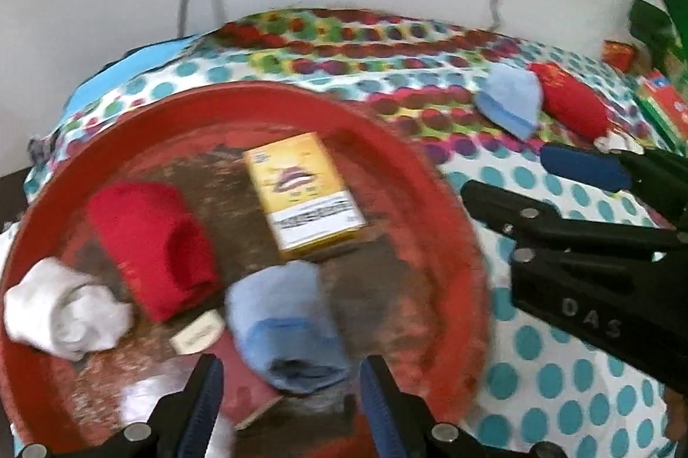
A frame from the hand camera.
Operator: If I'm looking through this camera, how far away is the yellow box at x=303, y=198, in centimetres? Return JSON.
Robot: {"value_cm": 21.6}
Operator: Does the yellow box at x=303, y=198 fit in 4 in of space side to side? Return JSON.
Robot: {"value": true}
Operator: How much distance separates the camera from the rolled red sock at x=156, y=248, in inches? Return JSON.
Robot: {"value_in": 7.0}
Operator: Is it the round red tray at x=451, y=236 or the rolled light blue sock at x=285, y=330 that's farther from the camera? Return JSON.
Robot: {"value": "round red tray"}
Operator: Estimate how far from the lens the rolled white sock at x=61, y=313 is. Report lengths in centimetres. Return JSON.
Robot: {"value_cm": 18.1}
